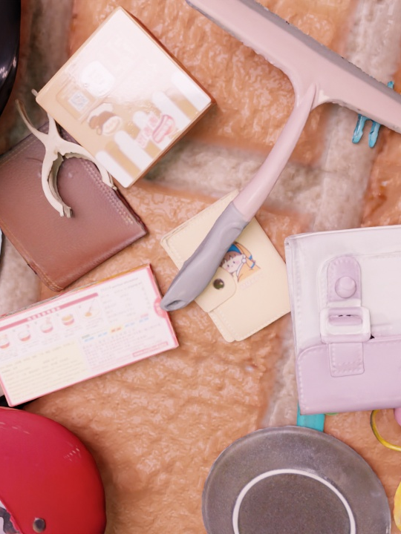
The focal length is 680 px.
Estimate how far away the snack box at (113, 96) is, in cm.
52.9
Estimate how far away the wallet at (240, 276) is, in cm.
58.9
